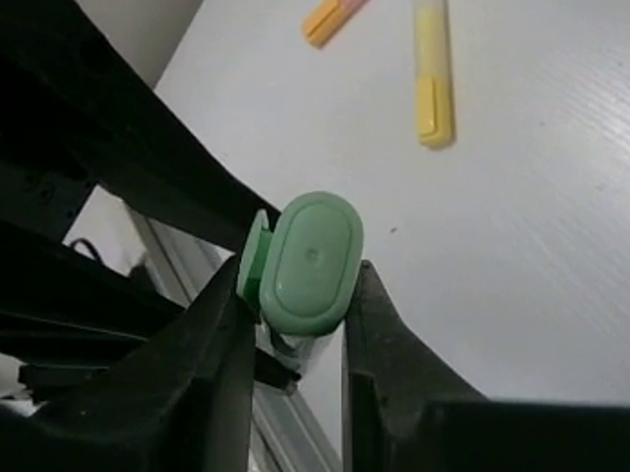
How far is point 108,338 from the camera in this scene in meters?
0.164

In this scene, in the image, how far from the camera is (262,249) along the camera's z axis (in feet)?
0.407

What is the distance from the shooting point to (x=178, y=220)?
18.9cm

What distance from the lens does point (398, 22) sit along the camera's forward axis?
20.55 inches

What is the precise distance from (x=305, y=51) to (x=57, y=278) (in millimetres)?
479

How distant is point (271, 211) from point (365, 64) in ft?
1.294

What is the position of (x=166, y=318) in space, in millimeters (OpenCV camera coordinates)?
(-32, 18, 157)

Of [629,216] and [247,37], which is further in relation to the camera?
[247,37]

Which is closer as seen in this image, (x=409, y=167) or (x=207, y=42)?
(x=409, y=167)

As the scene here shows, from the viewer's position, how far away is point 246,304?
120 mm

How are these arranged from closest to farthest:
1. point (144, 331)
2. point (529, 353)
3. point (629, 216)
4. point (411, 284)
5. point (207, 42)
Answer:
1. point (144, 331)
2. point (629, 216)
3. point (529, 353)
4. point (411, 284)
5. point (207, 42)

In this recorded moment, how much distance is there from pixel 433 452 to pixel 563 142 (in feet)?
1.350

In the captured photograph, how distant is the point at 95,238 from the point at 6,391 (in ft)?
0.943

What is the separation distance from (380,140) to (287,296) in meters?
0.418

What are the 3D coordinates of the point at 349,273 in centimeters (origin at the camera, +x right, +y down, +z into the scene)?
(0.5, 0.6, 11.1)

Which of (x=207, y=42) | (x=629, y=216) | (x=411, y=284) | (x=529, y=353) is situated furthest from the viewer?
(x=207, y=42)

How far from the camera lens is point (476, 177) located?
0.455 m

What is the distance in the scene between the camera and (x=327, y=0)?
559 millimetres

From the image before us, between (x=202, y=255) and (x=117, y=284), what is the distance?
0.508m

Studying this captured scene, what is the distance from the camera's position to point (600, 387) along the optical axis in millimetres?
382

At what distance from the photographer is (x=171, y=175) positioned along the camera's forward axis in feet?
0.531

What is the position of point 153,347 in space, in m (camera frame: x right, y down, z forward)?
(-0.022, 0.015, 0.098)

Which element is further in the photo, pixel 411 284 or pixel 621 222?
pixel 411 284
